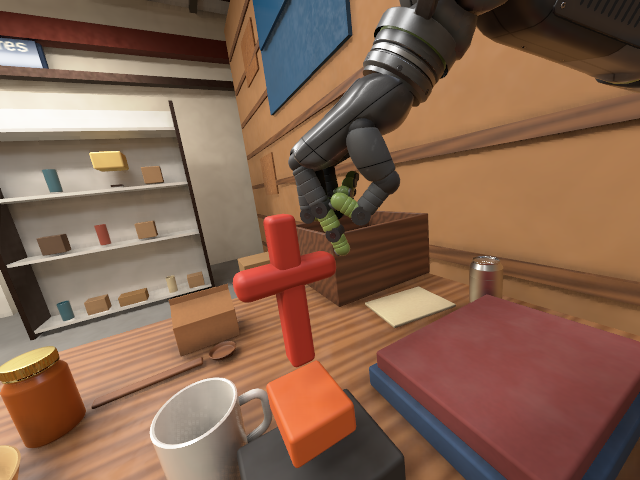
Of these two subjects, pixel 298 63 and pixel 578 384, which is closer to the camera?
pixel 578 384

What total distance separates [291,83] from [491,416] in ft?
8.034

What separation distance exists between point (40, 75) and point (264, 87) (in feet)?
9.290

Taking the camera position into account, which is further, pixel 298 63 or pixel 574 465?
pixel 298 63

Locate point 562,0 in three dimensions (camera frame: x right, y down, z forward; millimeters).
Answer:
(166, -164, 170)

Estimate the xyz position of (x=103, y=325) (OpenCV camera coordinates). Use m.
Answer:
(-2.267, 0.895, 2.595)

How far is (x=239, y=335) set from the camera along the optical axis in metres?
0.599

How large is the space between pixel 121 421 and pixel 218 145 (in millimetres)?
4488

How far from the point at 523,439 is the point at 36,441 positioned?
63.6 cm

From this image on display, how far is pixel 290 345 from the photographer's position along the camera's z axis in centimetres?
20.4

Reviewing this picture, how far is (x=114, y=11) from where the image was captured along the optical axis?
3396 millimetres

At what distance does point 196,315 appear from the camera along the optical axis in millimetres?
556

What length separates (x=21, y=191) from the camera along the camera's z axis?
2.556 m

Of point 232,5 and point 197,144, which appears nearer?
point 232,5

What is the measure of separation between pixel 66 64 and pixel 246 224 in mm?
3122

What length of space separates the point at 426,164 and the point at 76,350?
1392 mm

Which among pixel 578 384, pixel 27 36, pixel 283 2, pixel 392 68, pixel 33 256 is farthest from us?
pixel 27 36

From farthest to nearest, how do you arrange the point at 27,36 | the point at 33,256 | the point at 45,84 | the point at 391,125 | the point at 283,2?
1. the point at 45,84
2. the point at 27,36
3. the point at 33,256
4. the point at 283,2
5. the point at 391,125

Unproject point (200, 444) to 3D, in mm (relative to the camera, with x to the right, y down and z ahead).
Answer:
(-118, 203, 245)

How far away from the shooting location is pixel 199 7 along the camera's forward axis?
3.788 meters

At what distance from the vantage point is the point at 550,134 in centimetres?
74.7

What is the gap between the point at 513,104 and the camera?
827mm

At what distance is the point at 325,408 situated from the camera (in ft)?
0.688
